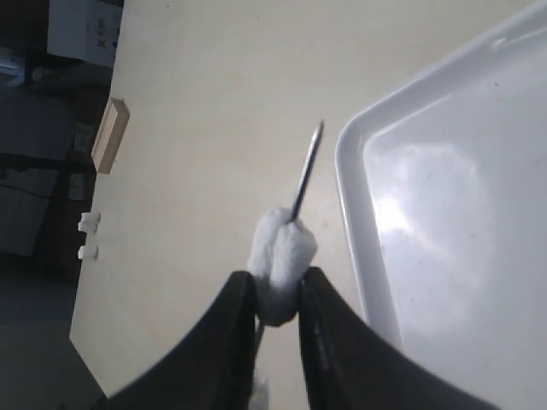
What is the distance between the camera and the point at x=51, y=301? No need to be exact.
Approx. 1.50 metres
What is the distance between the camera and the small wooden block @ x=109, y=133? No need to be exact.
Approx. 0.66 metres
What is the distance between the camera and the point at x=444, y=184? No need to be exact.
Approx. 0.23 metres
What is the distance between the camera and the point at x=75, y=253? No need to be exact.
Approx. 1.61 metres
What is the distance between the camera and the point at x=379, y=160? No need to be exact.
Approx. 0.27 metres
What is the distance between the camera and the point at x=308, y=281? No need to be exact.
Approx. 0.11 metres
